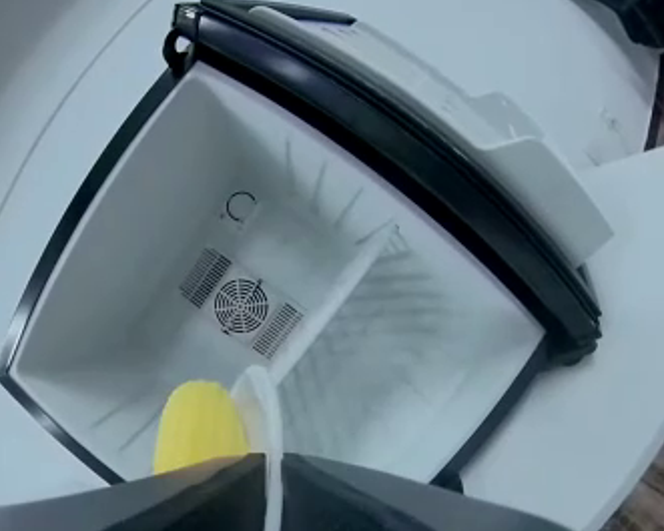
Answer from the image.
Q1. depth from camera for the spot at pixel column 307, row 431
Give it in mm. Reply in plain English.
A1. The spot at pixel column 307, row 431 sits 445 mm from the camera.

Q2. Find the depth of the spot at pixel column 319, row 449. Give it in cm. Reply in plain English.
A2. The camera is separated from the spot at pixel column 319, row 449 by 44.3 cm.

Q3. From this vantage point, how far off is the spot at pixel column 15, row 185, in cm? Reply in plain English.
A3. The range from the camera to the spot at pixel column 15, row 185 is 80.2 cm.

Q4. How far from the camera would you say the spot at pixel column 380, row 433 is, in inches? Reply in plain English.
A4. From the viewpoint of this photo, the spot at pixel column 380, row 433 is 14.6 in away.

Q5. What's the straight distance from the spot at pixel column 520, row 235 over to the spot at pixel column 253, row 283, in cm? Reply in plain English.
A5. The straight-line distance between the spot at pixel column 520, row 235 and the spot at pixel column 253, row 283 is 34.4 cm.

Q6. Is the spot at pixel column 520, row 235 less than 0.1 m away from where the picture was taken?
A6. No.

